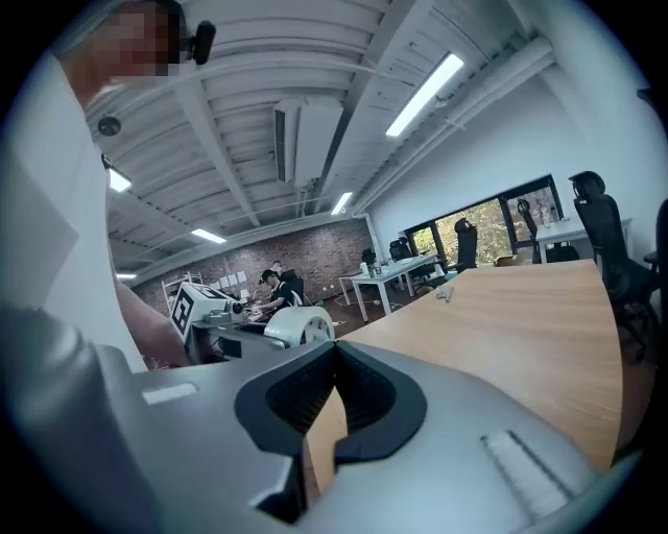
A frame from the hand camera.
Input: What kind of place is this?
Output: It looks like an office or workshop with desks and chairs.
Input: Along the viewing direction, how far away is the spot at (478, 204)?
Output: About 2.1 meters
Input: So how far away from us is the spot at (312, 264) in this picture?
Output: About 4.5 meters
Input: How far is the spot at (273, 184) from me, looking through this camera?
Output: About 2.7 meters
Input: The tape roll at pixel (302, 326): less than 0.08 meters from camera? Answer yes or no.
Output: No
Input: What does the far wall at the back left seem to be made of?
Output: It seems to be made of brick.
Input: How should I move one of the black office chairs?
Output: Hold its backrest and roll it gently.
